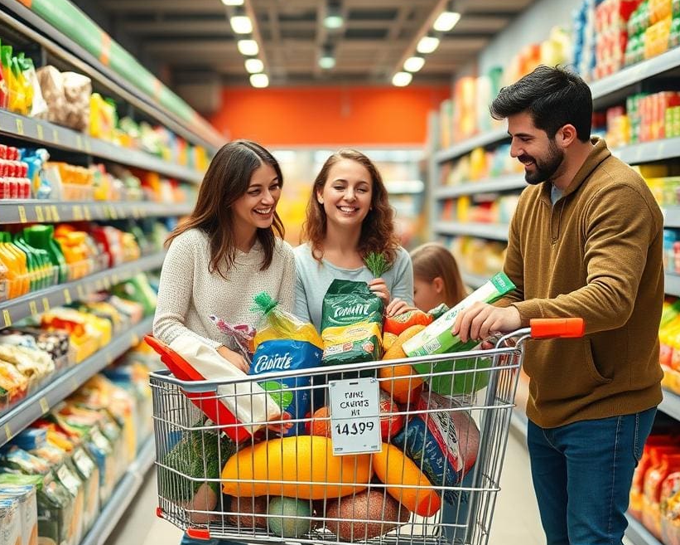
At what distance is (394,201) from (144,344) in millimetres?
7761

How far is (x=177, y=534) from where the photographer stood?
154 inches

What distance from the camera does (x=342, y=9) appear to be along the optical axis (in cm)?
823

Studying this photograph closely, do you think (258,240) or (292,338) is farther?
(258,240)

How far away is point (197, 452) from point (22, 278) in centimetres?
154

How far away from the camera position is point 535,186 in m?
2.32

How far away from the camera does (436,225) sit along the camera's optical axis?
9643mm

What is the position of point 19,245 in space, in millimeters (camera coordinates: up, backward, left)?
(103, -3274, 1245)

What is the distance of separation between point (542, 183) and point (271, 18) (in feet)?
26.7

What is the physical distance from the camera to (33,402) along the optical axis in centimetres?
298

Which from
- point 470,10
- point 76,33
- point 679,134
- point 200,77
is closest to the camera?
point 679,134

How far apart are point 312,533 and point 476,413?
1.20 metres

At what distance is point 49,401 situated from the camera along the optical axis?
10.3ft

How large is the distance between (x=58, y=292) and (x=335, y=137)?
10769 mm

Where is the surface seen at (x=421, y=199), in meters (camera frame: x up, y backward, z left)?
(1.08, -12.39, -1.20)

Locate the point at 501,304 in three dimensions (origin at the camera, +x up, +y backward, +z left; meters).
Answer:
(-0.09, -2.25, -0.43)

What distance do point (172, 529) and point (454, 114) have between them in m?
5.98

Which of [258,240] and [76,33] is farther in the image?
[76,33]

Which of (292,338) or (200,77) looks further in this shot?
(200,77)

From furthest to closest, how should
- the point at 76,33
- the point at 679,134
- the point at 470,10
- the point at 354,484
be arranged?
the point at 470,10 → the point at 76,33 → the point at 679,134 → the point at 354,484

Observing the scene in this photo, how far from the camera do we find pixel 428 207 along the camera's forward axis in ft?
34.0

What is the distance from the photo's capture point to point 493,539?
3.79 meters

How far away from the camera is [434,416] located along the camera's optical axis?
1.84 meters
